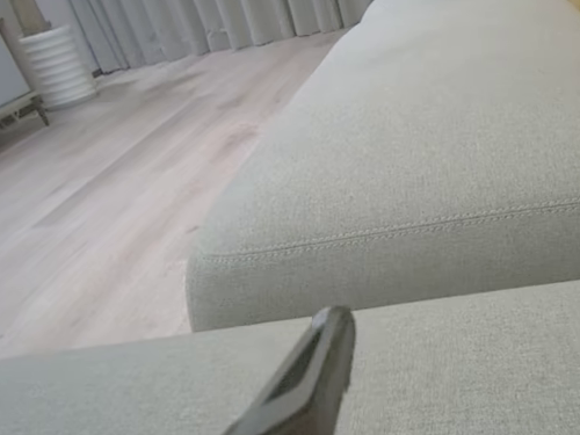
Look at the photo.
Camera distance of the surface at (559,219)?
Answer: 46.9 centimetres.
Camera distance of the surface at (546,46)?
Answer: 80.7 centimetres.
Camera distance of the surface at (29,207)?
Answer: 207.4 centimetres.
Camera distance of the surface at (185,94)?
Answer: 304.6 centimetres.
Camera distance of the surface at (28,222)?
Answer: 194.8 centimetres.
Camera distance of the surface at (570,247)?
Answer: 46.5 centimetres.
